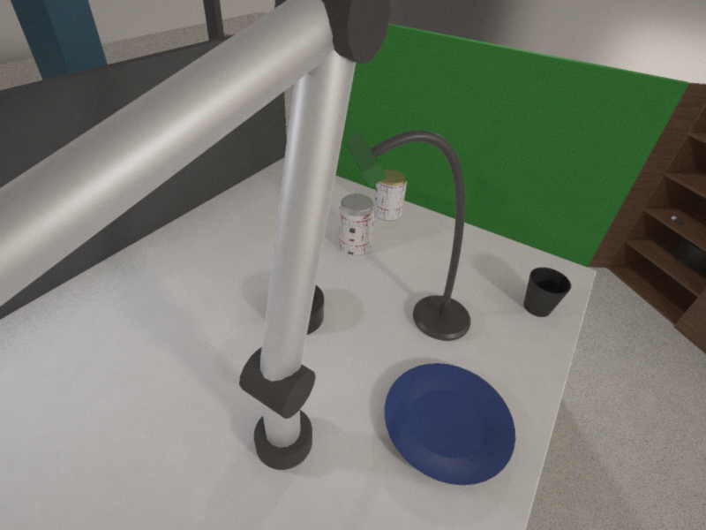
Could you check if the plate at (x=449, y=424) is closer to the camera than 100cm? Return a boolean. True
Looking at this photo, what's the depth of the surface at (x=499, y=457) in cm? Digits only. 61.6
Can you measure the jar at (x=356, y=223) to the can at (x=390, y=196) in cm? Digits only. 17.0
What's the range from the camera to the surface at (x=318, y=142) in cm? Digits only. 36.5
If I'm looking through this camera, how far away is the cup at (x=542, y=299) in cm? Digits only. 81.6
